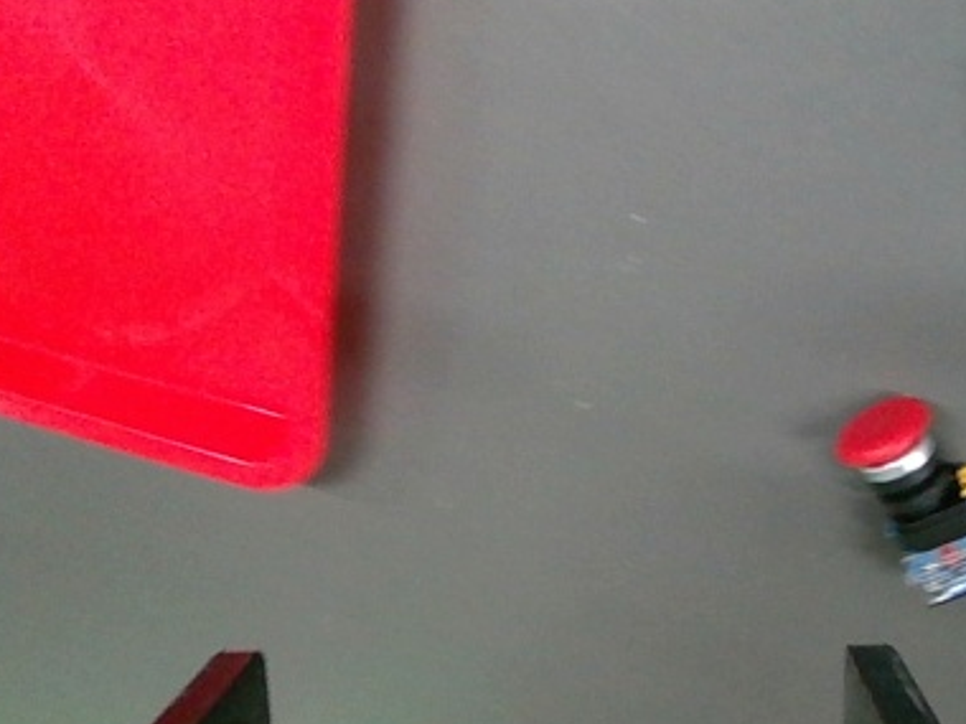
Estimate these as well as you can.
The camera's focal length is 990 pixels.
[INFO] fingertip offset to the red tray @ (82,80): 22.5 centimeters to the left, 15.2 centimeters up, 27.5 centimeters forward
[INFO] lateral gap to the red buttons @ (916,496): 12.0 centimeters to the right
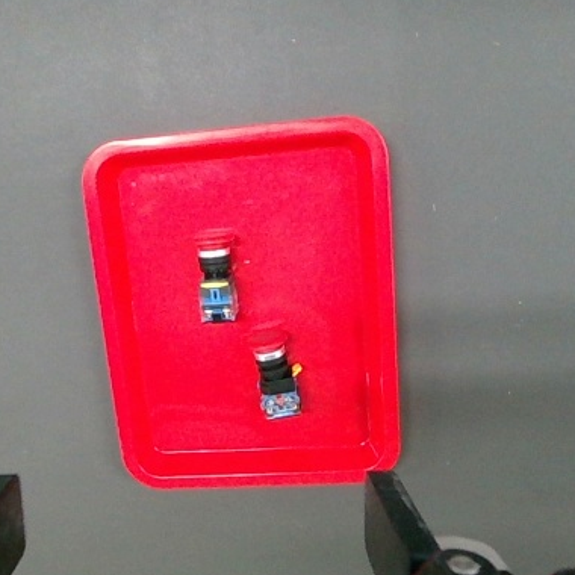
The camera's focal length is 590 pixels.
[INFO] fingertip offset to the red tray @ (108,312): 10.7 centimeters to the left, 0.7 centimeters up, 38.5 centimeters forward
